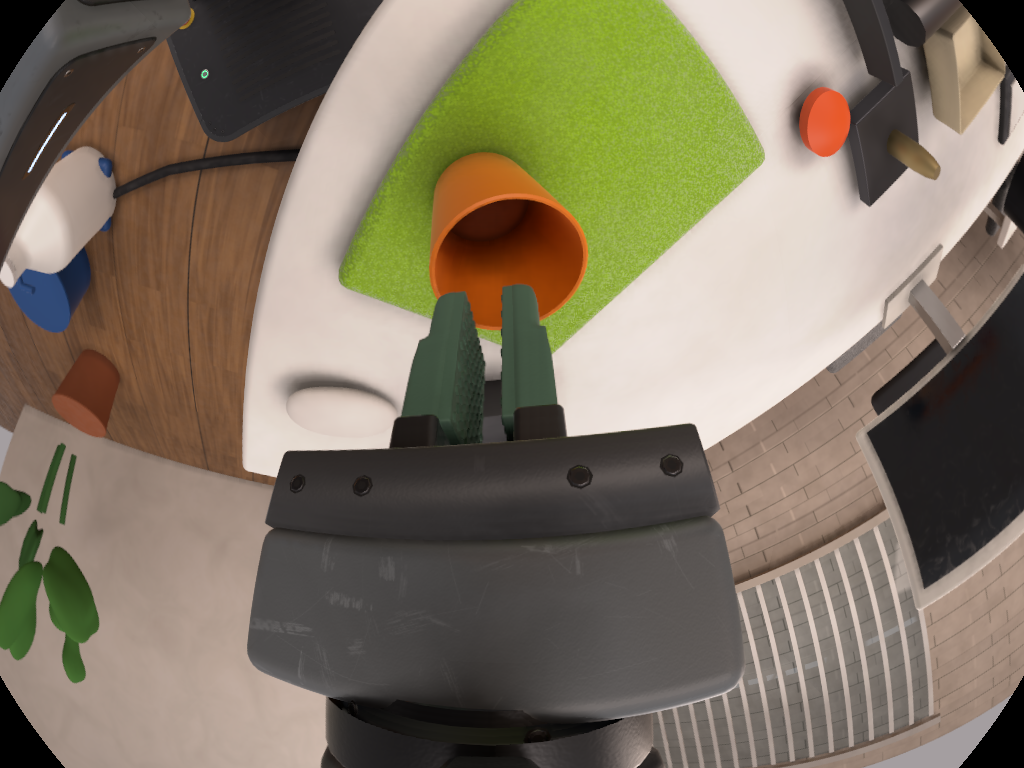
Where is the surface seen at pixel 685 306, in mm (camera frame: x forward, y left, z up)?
(361, -195, 87)

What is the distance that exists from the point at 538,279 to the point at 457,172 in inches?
2.87

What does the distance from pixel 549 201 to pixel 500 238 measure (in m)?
0.102

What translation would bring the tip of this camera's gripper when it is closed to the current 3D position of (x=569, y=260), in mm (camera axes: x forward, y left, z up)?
(35, -35, 40)

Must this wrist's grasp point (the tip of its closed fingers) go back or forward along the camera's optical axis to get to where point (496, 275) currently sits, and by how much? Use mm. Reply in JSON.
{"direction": "forward", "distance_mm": 68}

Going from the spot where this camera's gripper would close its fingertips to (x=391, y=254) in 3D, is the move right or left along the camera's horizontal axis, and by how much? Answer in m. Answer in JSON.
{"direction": "left", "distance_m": 0.077}

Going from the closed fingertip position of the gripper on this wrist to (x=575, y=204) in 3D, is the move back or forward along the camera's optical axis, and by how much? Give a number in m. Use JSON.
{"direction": "forward", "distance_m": 0.092}

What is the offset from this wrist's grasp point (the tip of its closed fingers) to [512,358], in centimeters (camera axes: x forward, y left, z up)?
(-3.7, -0.7, -1.4)

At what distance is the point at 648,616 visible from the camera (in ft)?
0.146

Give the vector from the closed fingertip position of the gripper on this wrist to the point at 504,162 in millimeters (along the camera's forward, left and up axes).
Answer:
(34, -3, 97)

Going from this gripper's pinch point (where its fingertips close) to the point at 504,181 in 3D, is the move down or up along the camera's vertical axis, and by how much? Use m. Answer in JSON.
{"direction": "up", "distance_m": 0.065}

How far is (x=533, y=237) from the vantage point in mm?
199

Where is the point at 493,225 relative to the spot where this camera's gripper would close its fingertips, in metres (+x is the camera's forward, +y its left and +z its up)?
(0.084, 0.005, 0.082)

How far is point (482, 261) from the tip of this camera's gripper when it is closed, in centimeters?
9.4

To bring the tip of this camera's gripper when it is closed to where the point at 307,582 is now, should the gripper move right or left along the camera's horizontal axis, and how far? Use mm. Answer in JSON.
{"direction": "left", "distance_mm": 32}

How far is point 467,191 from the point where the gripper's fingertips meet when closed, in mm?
62

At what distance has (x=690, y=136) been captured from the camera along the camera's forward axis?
18.1 cm

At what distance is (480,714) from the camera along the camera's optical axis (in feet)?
0.119

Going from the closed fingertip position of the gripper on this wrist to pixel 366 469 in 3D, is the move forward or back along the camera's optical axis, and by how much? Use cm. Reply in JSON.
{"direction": "back", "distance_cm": 6.1}

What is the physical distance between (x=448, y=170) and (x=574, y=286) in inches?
4.02
